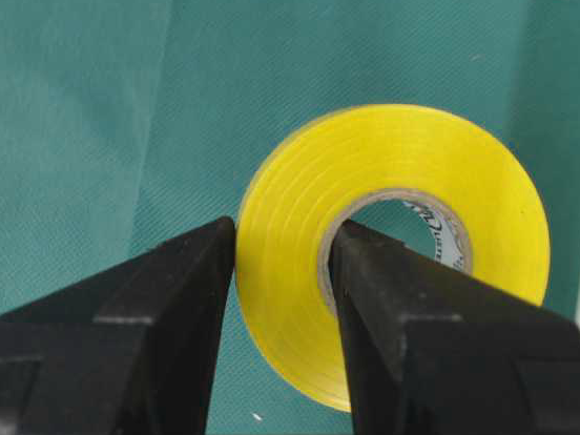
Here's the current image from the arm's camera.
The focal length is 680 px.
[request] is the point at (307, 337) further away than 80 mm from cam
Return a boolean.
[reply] true
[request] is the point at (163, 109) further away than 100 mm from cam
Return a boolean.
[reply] true
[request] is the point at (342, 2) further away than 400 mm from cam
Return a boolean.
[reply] false
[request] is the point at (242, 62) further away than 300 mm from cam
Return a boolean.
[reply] false
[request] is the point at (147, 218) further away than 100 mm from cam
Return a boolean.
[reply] true
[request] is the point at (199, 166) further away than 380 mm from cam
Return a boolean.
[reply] false
